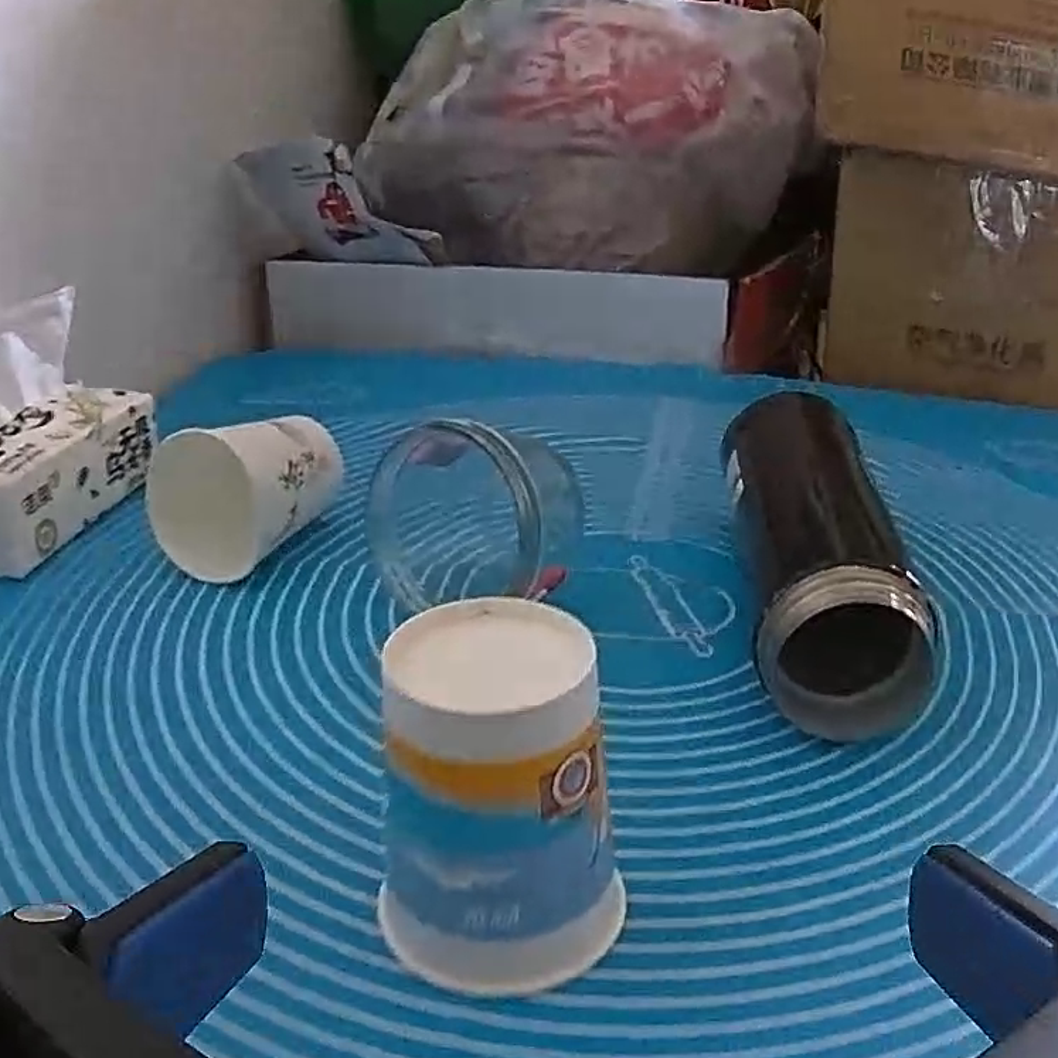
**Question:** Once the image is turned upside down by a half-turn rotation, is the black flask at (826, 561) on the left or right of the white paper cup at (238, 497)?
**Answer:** left

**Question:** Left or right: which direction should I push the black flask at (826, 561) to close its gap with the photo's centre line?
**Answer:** left

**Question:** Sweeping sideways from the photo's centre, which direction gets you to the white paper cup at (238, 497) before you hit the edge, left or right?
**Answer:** left

